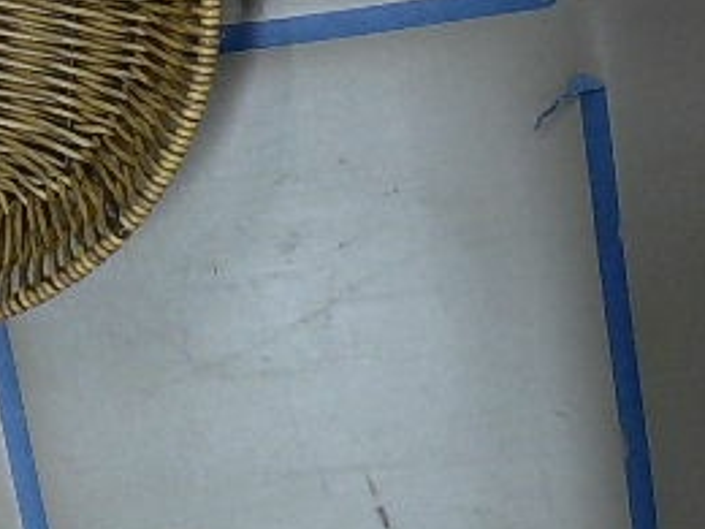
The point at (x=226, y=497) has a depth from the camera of 51.4 cm.
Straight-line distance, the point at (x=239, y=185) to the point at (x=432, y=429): 11.9 cm.
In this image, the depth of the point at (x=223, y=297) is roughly 49.3 cm.
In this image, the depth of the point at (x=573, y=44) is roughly 45.1 cm.
